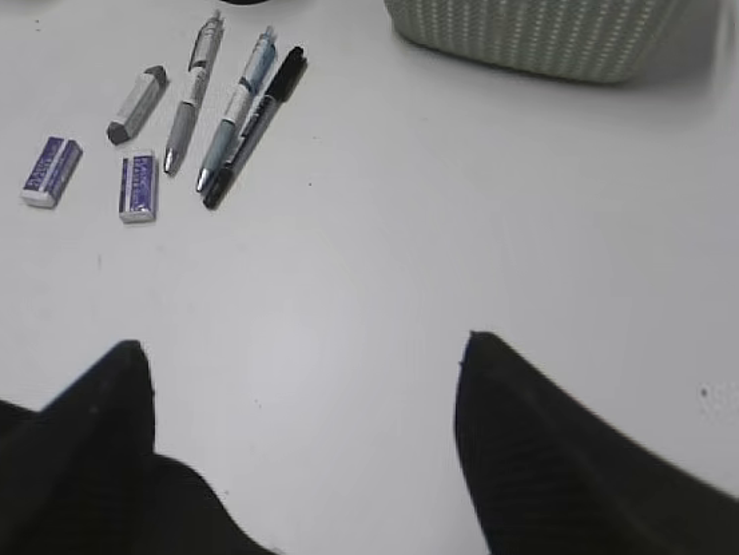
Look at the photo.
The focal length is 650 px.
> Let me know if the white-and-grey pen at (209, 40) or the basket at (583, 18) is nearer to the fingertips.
the basket
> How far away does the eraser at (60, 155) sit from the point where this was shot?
around 43.5 cm
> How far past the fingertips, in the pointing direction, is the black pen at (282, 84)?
around 35.8 cm
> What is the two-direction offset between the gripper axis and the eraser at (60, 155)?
15.7 cm left, 4.9 cm down
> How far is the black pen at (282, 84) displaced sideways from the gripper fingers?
1.0 cm left
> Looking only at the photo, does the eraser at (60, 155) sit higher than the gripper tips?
yes
